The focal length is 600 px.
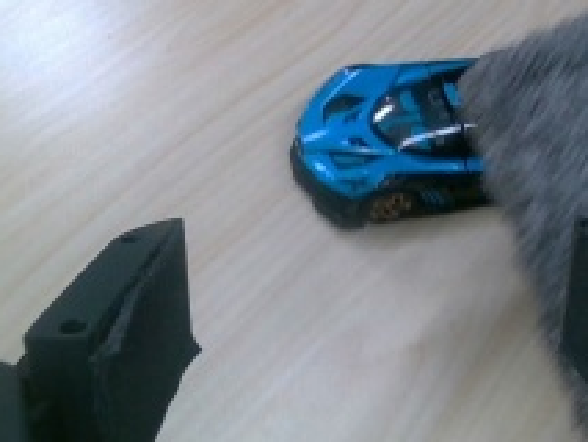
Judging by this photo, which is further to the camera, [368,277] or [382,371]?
[368,277]

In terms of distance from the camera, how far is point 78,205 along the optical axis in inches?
9.78

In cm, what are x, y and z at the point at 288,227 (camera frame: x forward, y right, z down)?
(24.1, -0.2, 0.3)

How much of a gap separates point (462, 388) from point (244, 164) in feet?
0.415

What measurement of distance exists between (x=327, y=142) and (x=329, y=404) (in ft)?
0.331

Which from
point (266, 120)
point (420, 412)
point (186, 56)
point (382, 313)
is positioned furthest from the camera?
point (186, 56)

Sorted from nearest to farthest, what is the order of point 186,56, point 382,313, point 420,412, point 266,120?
point 420,412 < point 382,313 < point 266,120 < point 186,56

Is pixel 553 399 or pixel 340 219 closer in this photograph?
pixel 553 399

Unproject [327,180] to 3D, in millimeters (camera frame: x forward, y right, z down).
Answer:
(233, 13, -15)

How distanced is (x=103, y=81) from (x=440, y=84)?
156mm

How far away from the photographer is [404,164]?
0.229m

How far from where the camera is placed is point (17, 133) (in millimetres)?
269

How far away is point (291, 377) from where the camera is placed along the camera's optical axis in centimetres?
20.8

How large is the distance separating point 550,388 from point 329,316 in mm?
81

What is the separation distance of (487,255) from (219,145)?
0.122 metres

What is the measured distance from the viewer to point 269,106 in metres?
0.277

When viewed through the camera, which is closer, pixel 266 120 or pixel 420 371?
pixel 420 371

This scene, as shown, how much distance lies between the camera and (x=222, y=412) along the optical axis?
7.93 inches

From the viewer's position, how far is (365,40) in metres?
0.300

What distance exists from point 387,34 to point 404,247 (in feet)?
0.410

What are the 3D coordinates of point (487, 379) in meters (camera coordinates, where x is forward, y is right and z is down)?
(0.205, 0.067, 0.055)

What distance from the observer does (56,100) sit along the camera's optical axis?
28.0 cm

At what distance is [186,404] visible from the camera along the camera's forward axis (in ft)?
0.667
